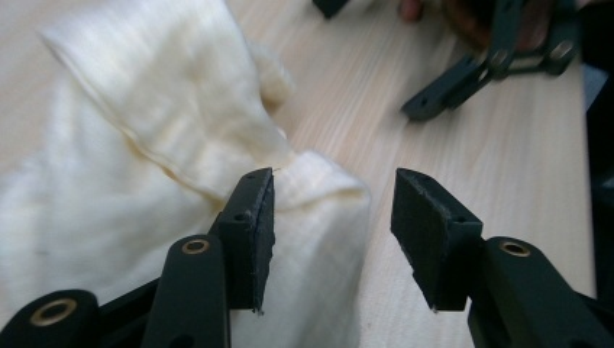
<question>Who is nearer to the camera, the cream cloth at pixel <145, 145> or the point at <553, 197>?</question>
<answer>the cream cloth at pixel <145, 145></answer>
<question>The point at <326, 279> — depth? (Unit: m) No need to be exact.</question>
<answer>0.11m</answer>
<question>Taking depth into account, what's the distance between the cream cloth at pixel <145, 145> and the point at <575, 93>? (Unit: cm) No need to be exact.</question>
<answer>27cm</answer>
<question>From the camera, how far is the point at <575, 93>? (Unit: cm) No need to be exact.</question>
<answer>21cm</answer>
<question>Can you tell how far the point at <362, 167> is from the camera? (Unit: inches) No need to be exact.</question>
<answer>6in</answer>
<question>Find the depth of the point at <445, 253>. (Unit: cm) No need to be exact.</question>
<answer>7cm</answer>
